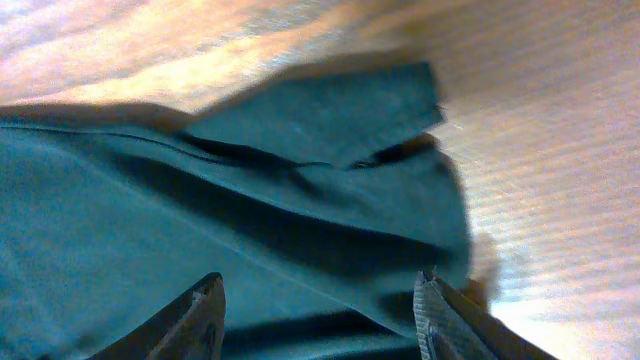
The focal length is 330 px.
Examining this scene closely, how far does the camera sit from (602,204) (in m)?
0.14

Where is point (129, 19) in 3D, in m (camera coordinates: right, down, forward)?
(-0.092, -0.078, 0.158)

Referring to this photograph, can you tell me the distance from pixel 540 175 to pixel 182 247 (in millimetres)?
197

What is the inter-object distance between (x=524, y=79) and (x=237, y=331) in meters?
0.22

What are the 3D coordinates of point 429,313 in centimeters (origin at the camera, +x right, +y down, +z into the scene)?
(2.9, 3.4, 8.2)

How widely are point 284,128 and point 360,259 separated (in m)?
0.08

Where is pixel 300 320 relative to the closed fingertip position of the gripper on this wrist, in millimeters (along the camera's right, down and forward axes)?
(-10, 55, 109)

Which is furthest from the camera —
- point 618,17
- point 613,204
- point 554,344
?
point 554,344

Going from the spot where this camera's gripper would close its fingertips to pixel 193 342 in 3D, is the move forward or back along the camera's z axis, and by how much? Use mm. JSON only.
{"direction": "back", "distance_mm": 23}

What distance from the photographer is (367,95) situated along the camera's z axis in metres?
0.14

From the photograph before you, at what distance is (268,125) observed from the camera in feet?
0.50

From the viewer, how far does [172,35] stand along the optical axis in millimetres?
156

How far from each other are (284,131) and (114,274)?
6.64 inches

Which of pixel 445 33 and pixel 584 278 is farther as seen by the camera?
pixel 584 278

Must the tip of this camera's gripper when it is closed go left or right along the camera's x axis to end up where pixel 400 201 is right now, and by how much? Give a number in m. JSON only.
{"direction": "right", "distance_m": 0.041}

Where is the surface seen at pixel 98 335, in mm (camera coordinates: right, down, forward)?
(-170, 122, 250)

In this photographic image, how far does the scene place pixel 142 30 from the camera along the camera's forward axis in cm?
15.8

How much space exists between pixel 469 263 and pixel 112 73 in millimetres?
211

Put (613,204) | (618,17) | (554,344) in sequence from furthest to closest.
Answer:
(554,344), (613,204), (618,17)

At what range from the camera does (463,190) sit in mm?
155

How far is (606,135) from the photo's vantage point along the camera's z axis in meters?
0.14

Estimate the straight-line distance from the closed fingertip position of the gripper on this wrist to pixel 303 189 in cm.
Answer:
7.5

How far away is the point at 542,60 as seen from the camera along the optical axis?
0.13 m

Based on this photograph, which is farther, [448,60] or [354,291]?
[354,291]

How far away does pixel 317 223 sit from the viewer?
171mm

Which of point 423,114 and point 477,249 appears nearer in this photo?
point 423,114

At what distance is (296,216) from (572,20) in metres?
0.14
